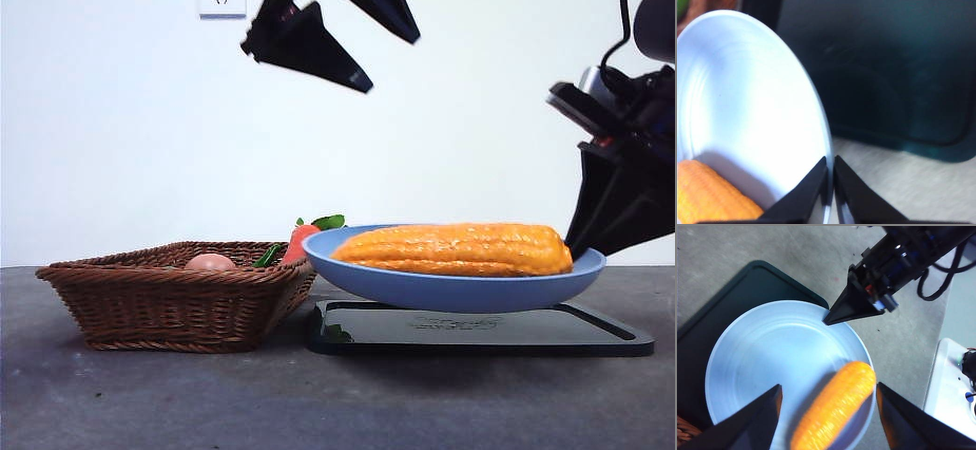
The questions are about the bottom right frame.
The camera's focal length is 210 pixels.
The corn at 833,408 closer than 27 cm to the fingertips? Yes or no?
yes
